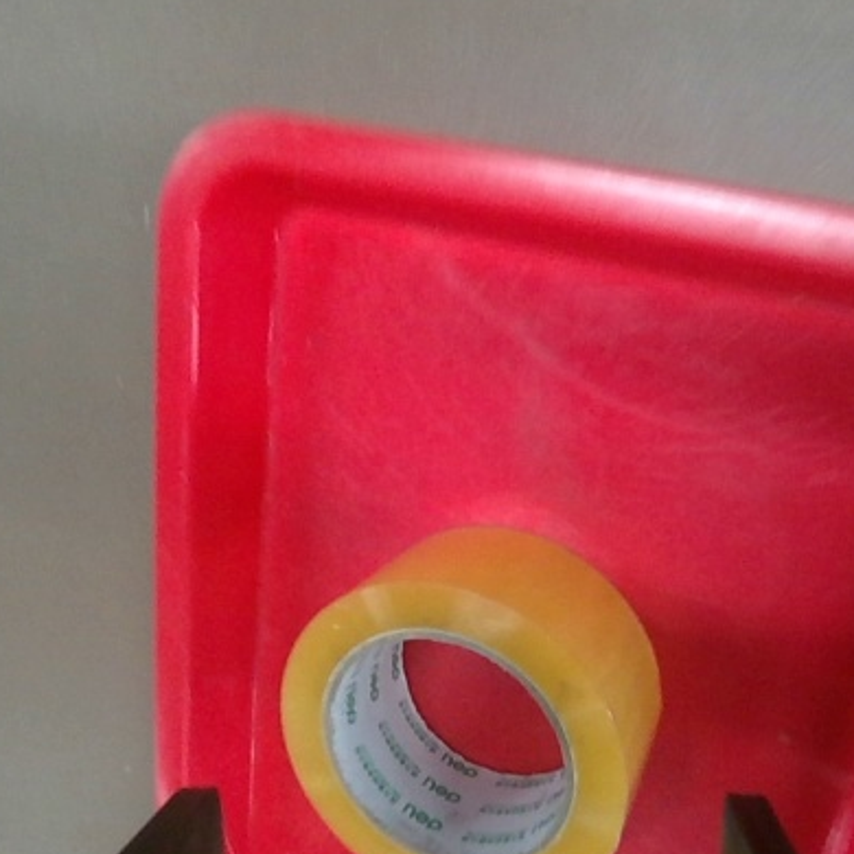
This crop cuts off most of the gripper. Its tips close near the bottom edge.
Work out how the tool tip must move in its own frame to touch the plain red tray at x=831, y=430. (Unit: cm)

9.4 cm right, 7.2 cm up and 8.1 cm forward

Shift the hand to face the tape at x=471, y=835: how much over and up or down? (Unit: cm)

1.0 cm left and 6.1 cm down

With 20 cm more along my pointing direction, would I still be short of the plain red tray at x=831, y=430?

no

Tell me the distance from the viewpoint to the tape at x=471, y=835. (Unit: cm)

27.6 cm

